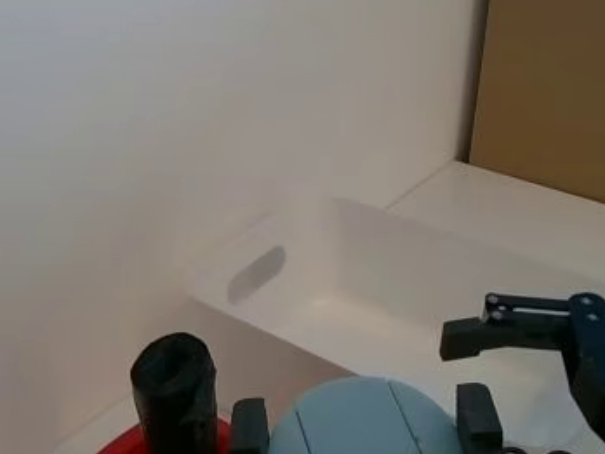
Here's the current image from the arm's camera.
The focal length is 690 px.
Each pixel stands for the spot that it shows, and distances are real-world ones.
the spot at (266, 291) to the spot at (223, 61) straight line: 0.208 m
Euclidean the spot at (153, 322)–the spot at (66, 244): 0.127 m
closest between the spot at (588, 37) and the spot at (223, 61): the spot at (223, 61)
camera range to the spot at (153, 312): 0.583 m
sensor-to-spot at (66, 244) distance: 0.488 m
